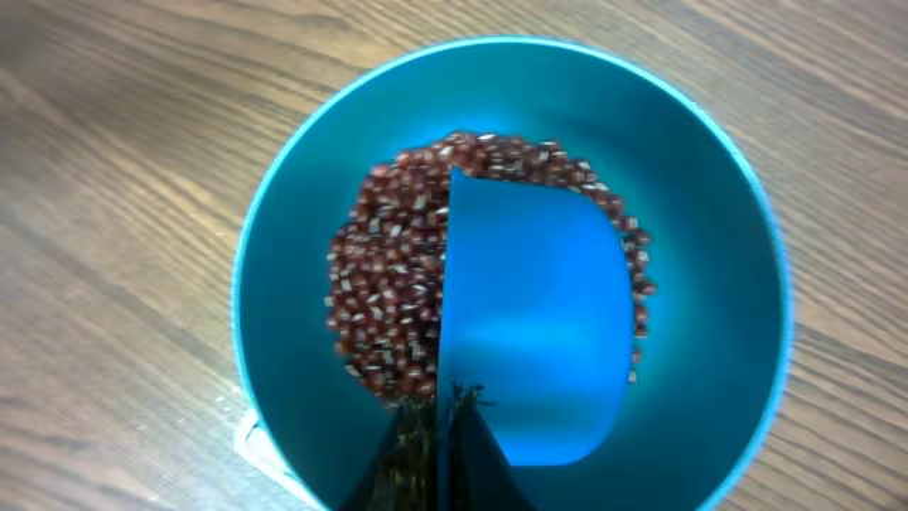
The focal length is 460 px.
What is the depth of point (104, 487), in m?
0.27
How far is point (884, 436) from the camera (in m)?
0.23
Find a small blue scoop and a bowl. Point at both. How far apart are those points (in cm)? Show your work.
Small blue scoop: pixel (536, 310), depth: about 10.2 cm
Bowl: pixel (536, 87), depth: about 15.2 cm
Difference across the image: about 6.8 cm
Depth difference = 15.2 - 10.2 = 5.0 cm
Distance = sqrt(difference across the image^2 + depth difference^2) = sqrt(6.8^2 + 5.0^2) = 8.4 cm
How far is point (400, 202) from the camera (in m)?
0.18
